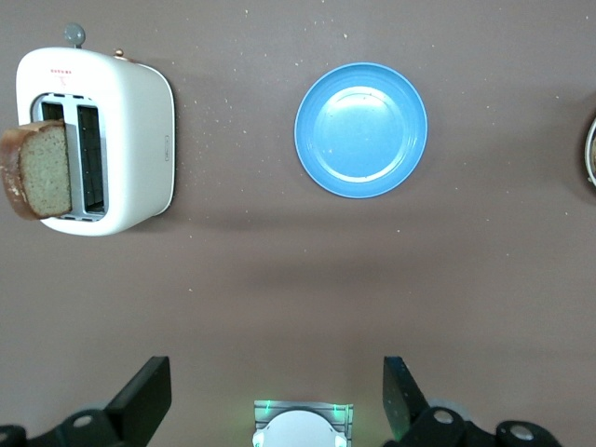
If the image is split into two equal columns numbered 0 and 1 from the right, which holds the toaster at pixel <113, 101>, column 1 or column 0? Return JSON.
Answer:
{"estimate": "column 1"}
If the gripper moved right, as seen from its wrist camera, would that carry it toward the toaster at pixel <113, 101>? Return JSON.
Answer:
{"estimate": "no"}
